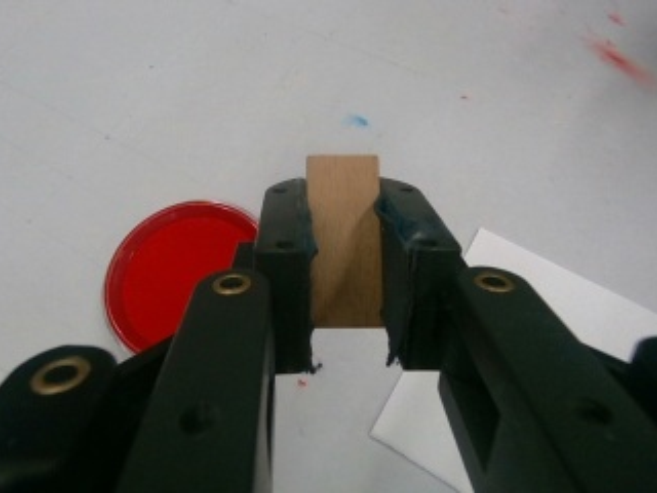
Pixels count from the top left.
- Tell me if the round red dish at x=163, y=272 is nearer to the camera than 10 inches. Yes or no?
- Yes
- depth from camera for the small wooden block at x=345, y=241
- 4.0 inches
- Depth-wise, how much farther is the spot at x=370, y=77 than the spot at x=103, y=360?
- 7.5 inches
- Range to the spot at x=508, y=323?
- 2.7 inches
- quick q: the spot at x=17, y=77 farther from cam than the spot at x=512, y=335? Yes or no?
- Yes
- does the spot at x=267, y=109 exceed 21 inches in distance from the camera
Yes or no?
- No
- For this image, determine the depth of the spot at x=594, y=190.
- 8.7 inches
- Tell me how far it is between the round red dish at x=163, y=272 and the small wooden block at x=345, y=241.
- 4.8 inches
